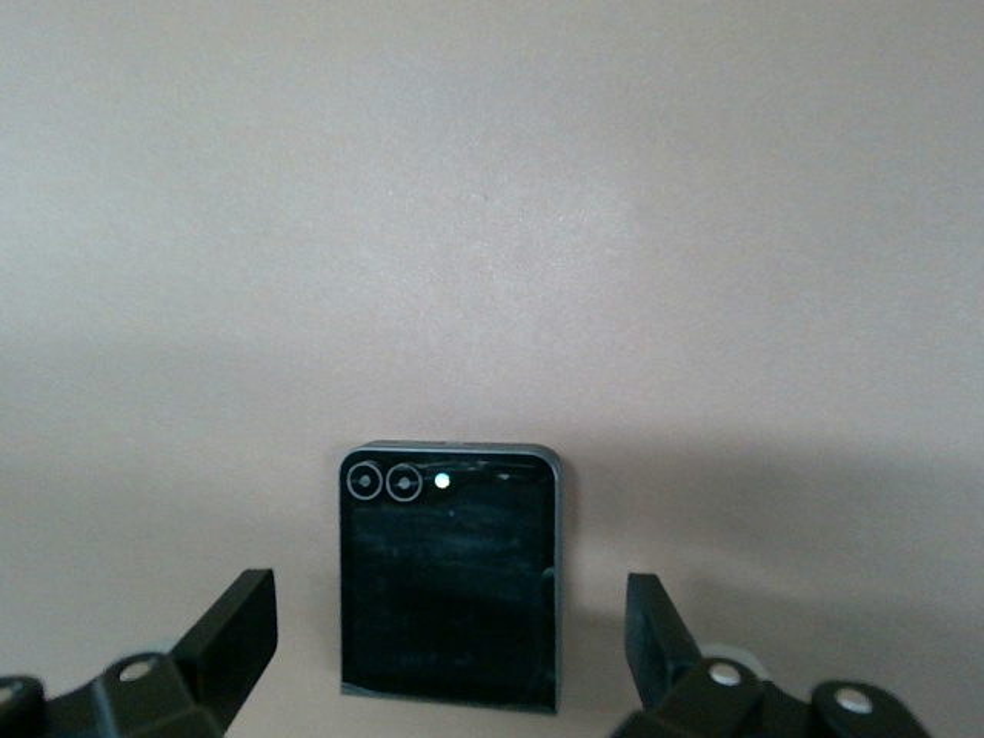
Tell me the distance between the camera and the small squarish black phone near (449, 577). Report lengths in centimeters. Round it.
19

